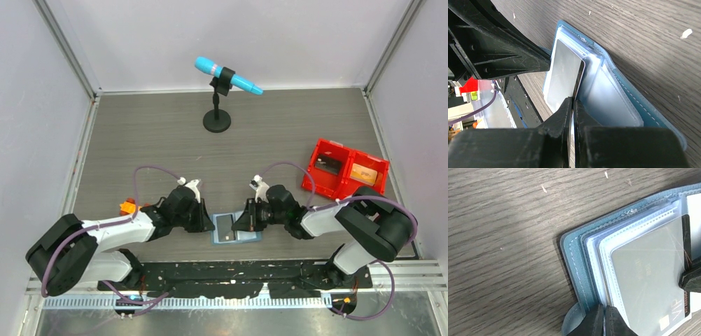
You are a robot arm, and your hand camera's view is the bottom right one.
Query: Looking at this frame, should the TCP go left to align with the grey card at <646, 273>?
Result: Nope
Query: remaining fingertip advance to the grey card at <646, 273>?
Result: About 18mm
